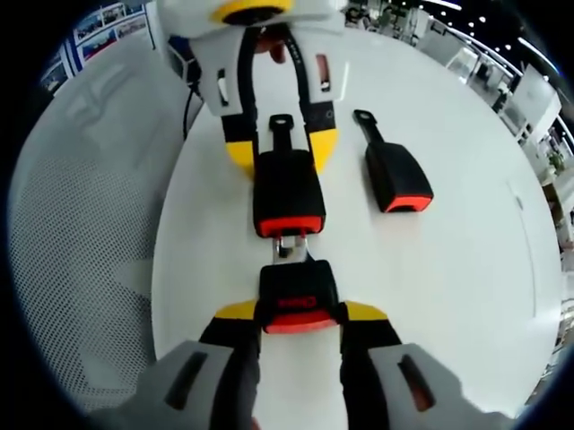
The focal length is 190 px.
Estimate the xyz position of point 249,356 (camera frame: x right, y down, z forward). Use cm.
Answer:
(-1.8, 5.7, 6.2)

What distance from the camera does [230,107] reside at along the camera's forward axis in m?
0.107

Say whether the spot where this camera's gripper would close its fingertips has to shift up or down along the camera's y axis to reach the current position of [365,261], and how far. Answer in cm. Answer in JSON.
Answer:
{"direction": "up", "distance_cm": 2.9}

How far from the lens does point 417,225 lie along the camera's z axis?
0.152 meters

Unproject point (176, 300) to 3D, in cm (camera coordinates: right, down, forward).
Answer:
(-9.6, 6.7, 12.3)

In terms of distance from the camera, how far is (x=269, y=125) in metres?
0.198

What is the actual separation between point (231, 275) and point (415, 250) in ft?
0.513

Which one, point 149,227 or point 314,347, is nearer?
point 314,347

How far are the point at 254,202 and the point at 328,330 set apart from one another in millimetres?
106

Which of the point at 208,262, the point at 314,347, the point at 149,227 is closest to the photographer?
the point at 314,347

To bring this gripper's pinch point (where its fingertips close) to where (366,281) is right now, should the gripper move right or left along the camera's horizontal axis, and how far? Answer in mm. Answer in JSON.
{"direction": "right", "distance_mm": 52}

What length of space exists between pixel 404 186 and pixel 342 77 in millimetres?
97

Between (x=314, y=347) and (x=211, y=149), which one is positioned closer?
(x=314, y=347)

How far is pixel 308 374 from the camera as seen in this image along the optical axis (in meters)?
0.103

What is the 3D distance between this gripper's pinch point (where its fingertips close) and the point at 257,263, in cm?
4.4

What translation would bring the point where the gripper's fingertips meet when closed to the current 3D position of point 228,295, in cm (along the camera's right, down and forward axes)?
(-5.3, -0.5, 0.2)

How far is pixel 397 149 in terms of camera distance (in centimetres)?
15.9

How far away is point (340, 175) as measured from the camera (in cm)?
17.3

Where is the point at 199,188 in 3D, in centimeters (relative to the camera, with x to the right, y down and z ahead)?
(-9.1, -3.0, 16.7)

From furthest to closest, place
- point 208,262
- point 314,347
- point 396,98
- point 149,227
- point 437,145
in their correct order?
point 396,98 > point 437,145 > point 149,227 > point 208,262 > point 314,347

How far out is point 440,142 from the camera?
21.0 cm

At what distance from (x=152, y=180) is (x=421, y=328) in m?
0.314

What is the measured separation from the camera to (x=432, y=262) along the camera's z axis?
137 mm

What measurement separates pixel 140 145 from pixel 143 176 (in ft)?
0.125

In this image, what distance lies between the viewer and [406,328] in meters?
0.115

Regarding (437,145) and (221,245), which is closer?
(221,245)

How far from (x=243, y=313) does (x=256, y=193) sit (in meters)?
0.082
